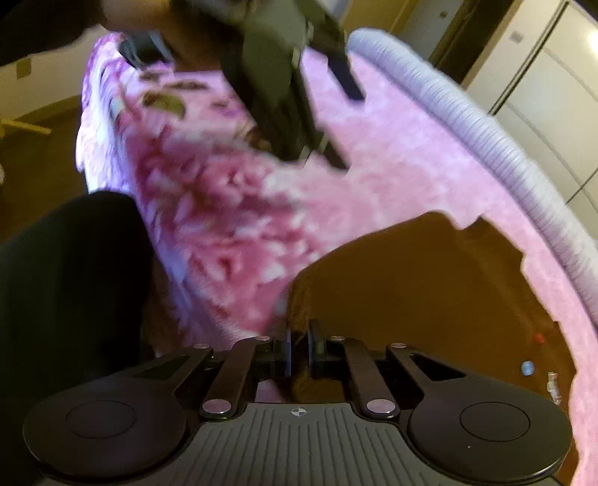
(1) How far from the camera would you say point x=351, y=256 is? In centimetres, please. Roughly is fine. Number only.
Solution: 21
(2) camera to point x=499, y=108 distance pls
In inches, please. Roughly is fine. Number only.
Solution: 55
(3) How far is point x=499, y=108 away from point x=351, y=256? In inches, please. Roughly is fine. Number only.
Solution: 82
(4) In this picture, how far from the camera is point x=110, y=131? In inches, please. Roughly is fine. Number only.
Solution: 11
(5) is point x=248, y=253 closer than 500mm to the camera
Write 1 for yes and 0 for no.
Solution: 1
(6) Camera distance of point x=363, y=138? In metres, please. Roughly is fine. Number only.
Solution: 0.40
